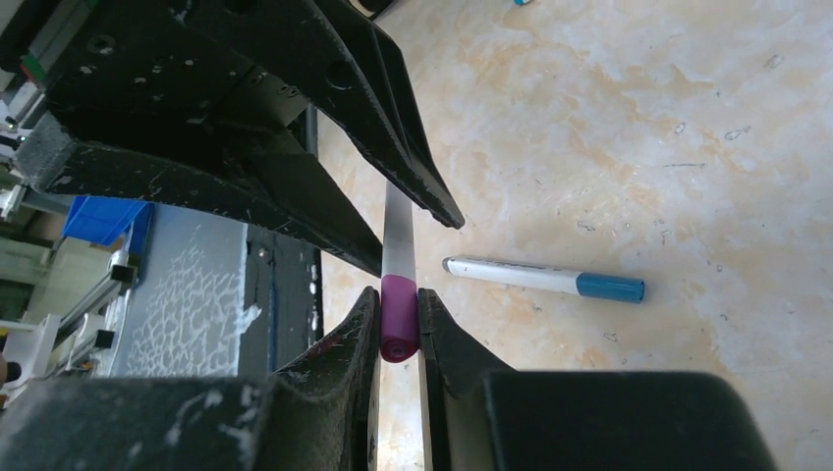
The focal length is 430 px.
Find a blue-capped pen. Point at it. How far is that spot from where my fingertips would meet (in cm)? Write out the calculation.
Where the fingertips would meet: at (405, 297), depth ≈ 14.9 cm
Blue-capped pen: at (540, 278), depth ≈ 23.8 cm
Forward = object depth − fingertip depth = 23.8 − 14.9 = 8.9 cm
Right of the fingertips ≈ 7.3 cm
Down from the fingertips ≈ 0.2 cm
Distance = √(forward² + right² + down²) = √(8.9² + 7.3² + 0.2²) = 11.5 cm
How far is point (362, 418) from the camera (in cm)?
7.0
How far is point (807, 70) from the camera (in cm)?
19.3
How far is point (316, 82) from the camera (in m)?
0.113
